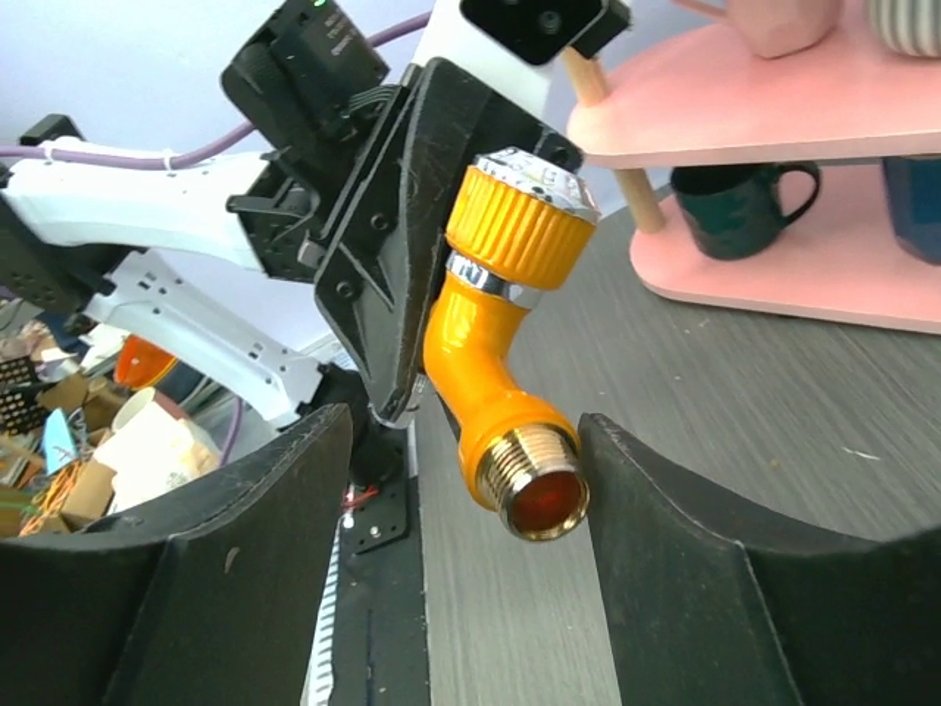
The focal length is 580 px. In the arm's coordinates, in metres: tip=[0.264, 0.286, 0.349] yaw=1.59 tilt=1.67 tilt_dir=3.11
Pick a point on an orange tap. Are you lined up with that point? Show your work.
Orange tap: at (494, 346)
Spot straight below the gripper: below the image
Offset right in the image ~ 0.013 m
Offset up in the image ~ 0.015 m
Image right, in the arm's axes = (cos(yaw), sin(yaw)) = (cos(1.59), sin(1.59)) = (-0.019, 1.000)
Image up, in the arm's axes = (-sin(yaw), cos(yaw)) = (-1.000, -0.019)
Move = offset right * image right + offset up * image up = 0.013 * (-0.019, 1.000) + 0.015 * (-1.000, -0.019) = (-0.015, 0.013) m
New position = tip + move = (0.264, 0.286) + (-0.015, 0.013) = (0.249, 0.299) m
Distance to move = sqrt((-0.015)**2 + 0.013**2) = 0.01985 m
Lined up (within 0.02 m)? 0.01985 < 0.02, so yes
